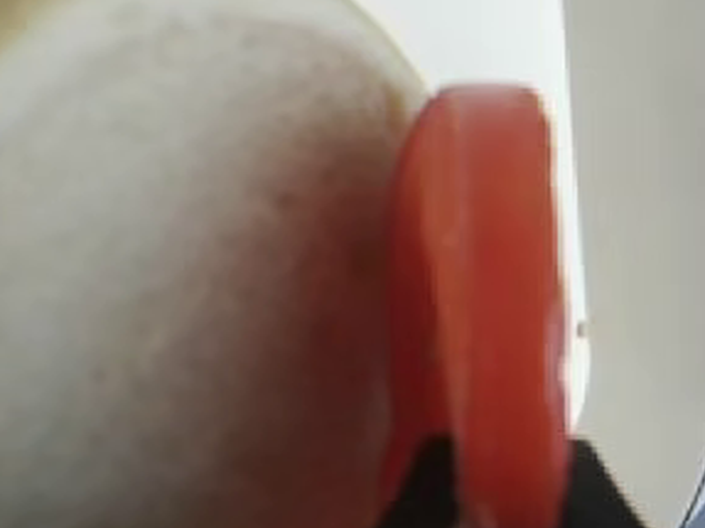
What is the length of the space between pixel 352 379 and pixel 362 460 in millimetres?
13

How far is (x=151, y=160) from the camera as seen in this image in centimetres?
11.1

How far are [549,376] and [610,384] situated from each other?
13.2cm

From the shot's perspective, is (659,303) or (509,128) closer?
(509,128)

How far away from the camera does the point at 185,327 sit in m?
0.120

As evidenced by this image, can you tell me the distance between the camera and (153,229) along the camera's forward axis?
4.47 inches

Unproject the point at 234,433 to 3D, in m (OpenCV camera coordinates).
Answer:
(-0.012, 0.018, 0.130)

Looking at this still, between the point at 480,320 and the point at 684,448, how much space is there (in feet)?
0.453

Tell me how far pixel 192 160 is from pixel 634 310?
0.116 metres

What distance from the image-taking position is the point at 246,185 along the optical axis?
0.395 ft

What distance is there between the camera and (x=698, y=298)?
0.662 ft

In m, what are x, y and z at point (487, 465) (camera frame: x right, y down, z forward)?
(0.011, 0.016, 0.096)

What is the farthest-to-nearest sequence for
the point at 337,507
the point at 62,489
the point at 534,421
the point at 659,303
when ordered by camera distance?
the point at 659,303 > the point at 337,507 > the point at 62,489 > the point at 534,421

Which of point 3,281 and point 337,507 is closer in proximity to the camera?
point 3,281

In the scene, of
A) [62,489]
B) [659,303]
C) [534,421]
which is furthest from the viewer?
[659,303]

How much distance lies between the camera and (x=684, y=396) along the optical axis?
216mm

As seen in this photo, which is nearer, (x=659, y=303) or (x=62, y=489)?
(x=62, y=489)

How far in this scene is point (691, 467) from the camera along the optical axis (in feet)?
0.716

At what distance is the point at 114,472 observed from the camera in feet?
0.389

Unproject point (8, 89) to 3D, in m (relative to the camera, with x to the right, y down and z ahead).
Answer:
(-0.027, -0.014, 0.100)

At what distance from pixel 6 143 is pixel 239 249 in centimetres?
2.9

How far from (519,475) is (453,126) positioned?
0.029m

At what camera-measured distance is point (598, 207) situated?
20.0 centimetres
